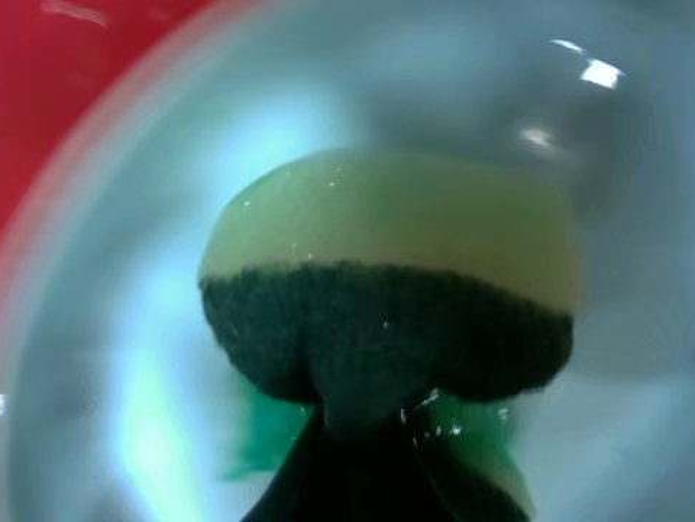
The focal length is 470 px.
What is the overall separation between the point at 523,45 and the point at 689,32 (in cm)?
3.8

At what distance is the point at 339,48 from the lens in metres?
0.078

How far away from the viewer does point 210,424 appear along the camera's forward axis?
3.78 inches

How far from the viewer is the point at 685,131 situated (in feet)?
0.328

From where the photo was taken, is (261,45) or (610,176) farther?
(610,176)

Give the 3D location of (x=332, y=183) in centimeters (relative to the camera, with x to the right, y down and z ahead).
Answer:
(-0.3, -1.5, 8.9)

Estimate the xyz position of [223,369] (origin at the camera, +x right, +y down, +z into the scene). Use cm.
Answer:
(-2.5, 2.1, 9.4)

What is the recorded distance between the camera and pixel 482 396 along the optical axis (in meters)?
0.113

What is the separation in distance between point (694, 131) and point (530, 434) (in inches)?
3.27

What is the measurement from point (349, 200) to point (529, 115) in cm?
3.8

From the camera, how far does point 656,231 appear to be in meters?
0.111

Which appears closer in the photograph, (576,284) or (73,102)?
(73,102)

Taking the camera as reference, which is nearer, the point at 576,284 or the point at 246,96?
the point at 246,96

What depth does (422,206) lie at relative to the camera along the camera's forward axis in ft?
0.301

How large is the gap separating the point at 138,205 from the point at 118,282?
15 mm

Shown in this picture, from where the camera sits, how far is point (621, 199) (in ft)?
0.342

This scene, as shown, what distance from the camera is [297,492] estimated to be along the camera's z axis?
6.2 cm

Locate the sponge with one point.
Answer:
(384, 276)
